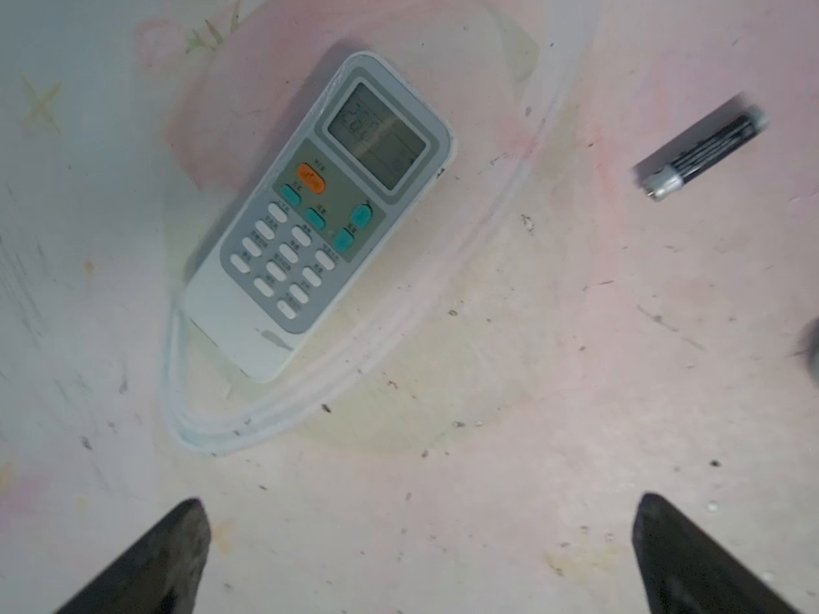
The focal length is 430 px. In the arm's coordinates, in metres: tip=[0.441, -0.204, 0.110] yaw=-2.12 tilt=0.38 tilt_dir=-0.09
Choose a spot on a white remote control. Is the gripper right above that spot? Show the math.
White remote control: at (366, 153)
Going straight down, the gripper lands at: (452, 356)
Error right in the picture ≈ -0.034 m
Error up in the picture ≈ 0.082 m
Picture right, in the arm's axes = (cos(yaw), sin(yaw)) = (cos(-2.12), sin(-2.12)) = (-0.522, -0.853)
Picture up, in the arm's axes = (-sin(yaw), cos(yaw)) = (0.853, -0.522)
Move = error right × picture right + error up × picture up = -0.034 × (-0.522, -0.853) + 0.082 × (0.853, -0.522) = (0.088, -0.014) m
New position = tip + move = (0.441, -0.204) + (0.088, -0.014) = (0.529, -0.218) m
Length of the move = √(0.088² + (-0.014)²) = 0.089 m
Lined up (within 0.02 m)? 0.089 ≥ 0.02, so no
